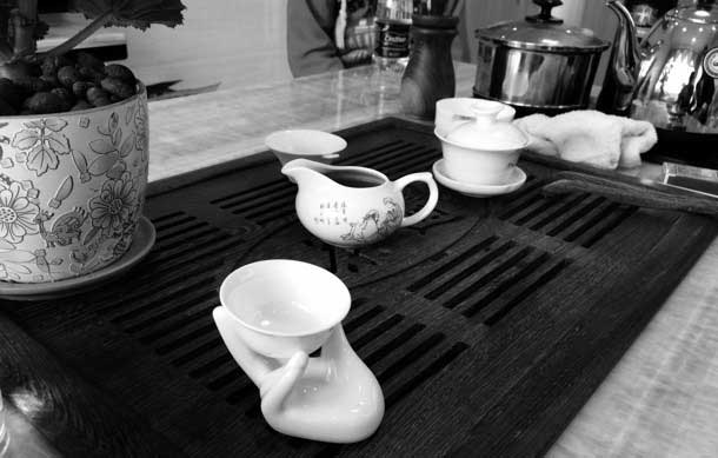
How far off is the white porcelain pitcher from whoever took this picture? It's about 27.5 inches away.
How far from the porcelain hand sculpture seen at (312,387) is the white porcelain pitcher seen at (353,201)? approx 7.3 inches
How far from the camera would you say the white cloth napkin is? It's roughly 37.2 inches from the lens.
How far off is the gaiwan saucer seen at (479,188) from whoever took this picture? Estimated at 31.9 inches.
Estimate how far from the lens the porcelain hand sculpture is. That's 21.9 inches.
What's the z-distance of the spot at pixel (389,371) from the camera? It's roughly 23.2 inches from the lens.
